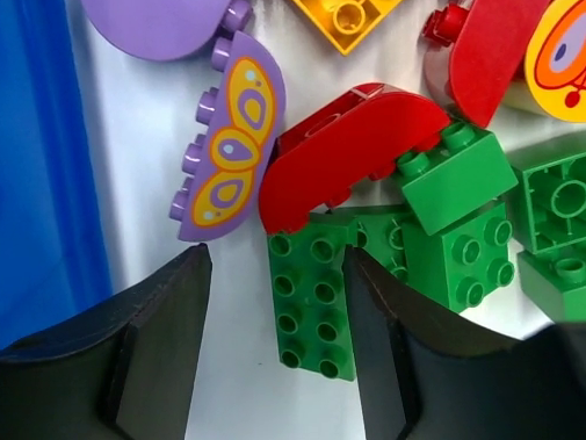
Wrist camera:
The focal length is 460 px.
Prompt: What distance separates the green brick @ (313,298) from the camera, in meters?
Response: 0.157

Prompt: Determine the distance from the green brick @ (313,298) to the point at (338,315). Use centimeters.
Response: 1.1

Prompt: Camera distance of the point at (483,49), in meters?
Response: 0.122

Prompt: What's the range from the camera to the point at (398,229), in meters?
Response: 0.153

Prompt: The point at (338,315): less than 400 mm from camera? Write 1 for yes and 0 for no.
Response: 1

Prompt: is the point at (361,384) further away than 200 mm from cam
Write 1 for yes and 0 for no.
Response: 0

